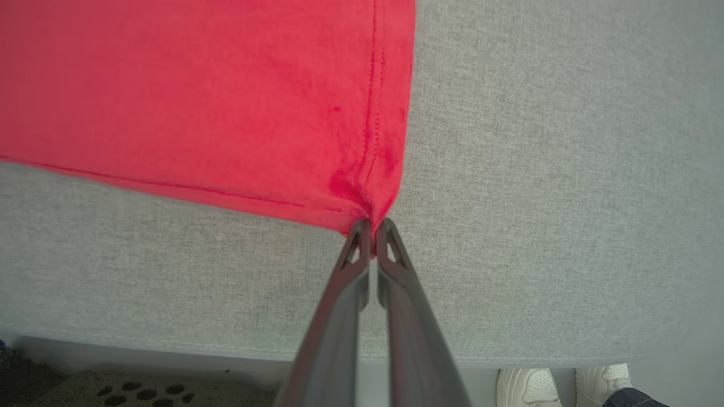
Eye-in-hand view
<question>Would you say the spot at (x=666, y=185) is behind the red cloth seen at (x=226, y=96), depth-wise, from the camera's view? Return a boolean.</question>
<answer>True</answer>
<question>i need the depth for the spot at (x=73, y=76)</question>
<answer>About 13.5 centimeters.</answer>
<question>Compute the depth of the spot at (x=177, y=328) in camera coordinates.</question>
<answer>About 16.0 centimeters.</answer>
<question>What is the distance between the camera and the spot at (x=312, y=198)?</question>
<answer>About 15.6 centimeters.</answer>
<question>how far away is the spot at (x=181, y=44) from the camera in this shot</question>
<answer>About 14.5 centimeters.</answer>
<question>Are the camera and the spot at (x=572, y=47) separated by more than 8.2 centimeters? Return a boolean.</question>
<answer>True</answer>
